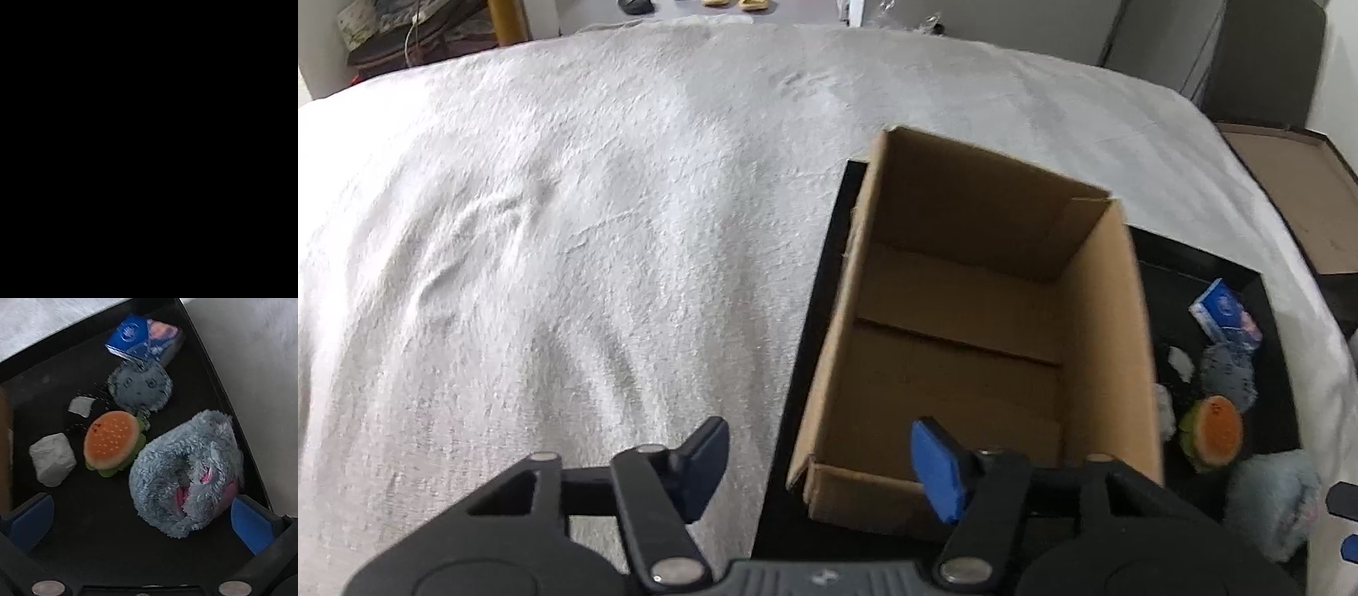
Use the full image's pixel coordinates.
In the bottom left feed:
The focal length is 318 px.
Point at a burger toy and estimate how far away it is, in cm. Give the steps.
Pixel: (111, 445)
Opposite edges: (92, 469), (131, 414)
Size in the image = sqrt((131 - 92)**2 + (469 - 414)**2) = 67 px
Physical size ~ 5.6 cm
Depth = focal length * physical size / size in the image = 318 * 5.6 / 67 = 26.6 cm
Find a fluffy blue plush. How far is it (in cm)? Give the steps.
Pixel: (185, 472)
Opposite edges: (136, 509), (238, 447)
Size in the image = sqrt((238 - 136)**2 + (509 - 447)**2) = 119 px
Physical size ~ 7.9 cm
Depth = focal length * physical size / size in the image = 318 * 7.9 / 119 = 21.1 cm
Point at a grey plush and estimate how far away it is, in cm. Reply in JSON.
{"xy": [141, 387], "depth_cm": 28.4}
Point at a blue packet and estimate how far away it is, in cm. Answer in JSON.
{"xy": [145, 340], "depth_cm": 30.4}
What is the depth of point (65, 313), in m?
0.431
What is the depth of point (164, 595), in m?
0.060
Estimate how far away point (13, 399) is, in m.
0.363
